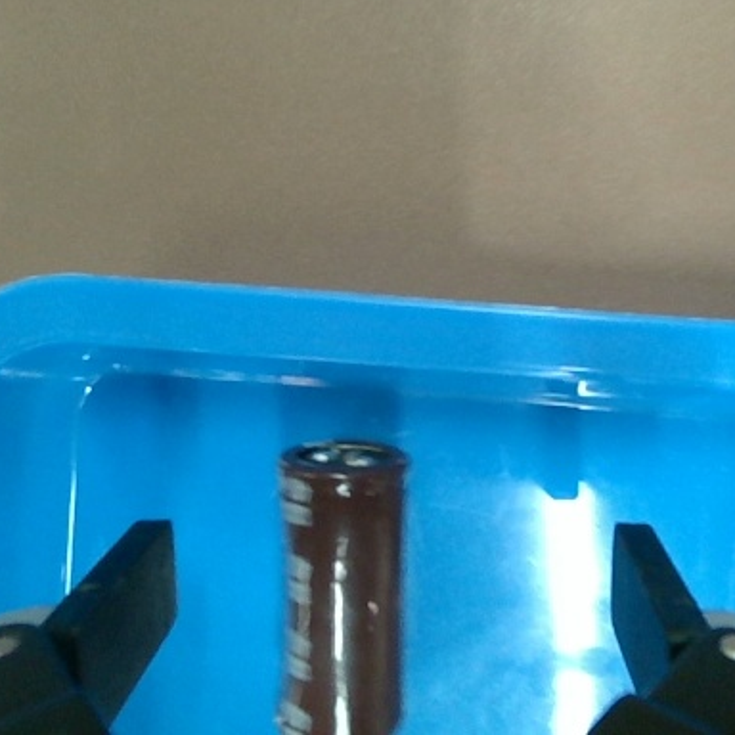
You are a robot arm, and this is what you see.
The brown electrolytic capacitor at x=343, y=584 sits 2 centimetres from the gripper's fingertips.
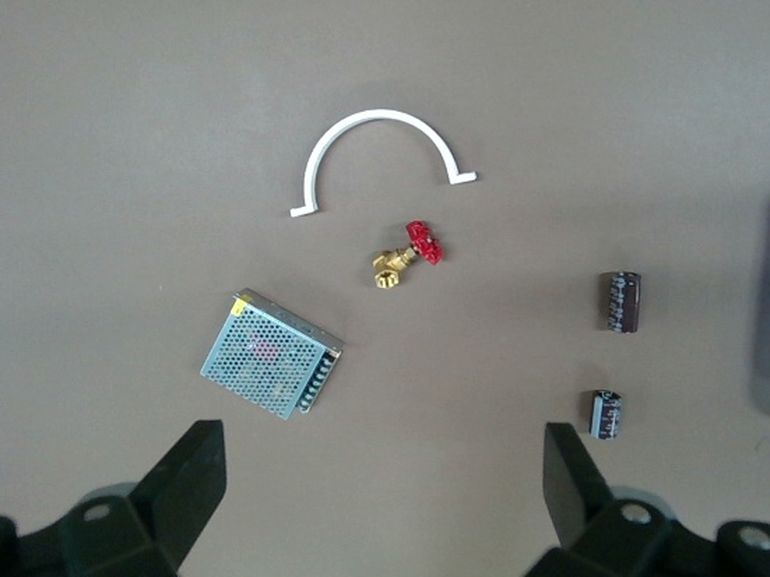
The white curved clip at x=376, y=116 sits 45 centimetres from the gripper's fingertips.
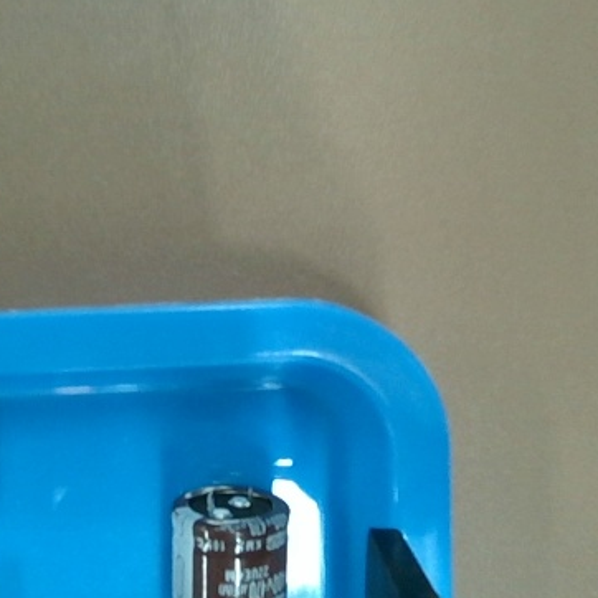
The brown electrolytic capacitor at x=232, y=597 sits 2 centimetres from the gripper's fingertips.
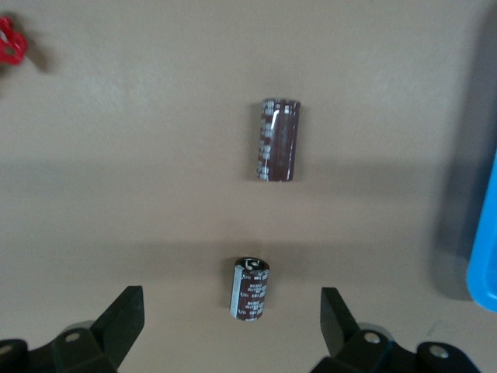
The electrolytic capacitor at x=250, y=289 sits 9 centimetres from the gripper's fingertips.
